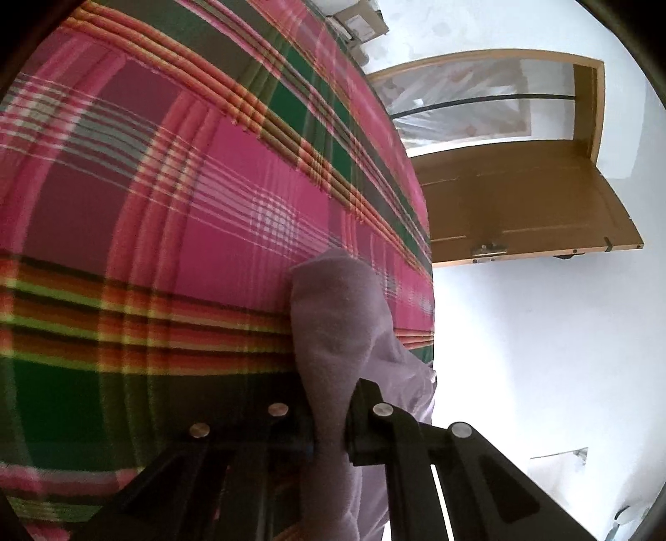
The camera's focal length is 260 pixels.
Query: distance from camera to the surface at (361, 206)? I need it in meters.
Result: About 0.243 m
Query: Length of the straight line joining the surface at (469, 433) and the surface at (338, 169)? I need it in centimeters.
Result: About 21.3 cm
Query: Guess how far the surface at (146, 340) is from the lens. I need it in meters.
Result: About 0.070 m
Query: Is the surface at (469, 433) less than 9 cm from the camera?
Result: Yes
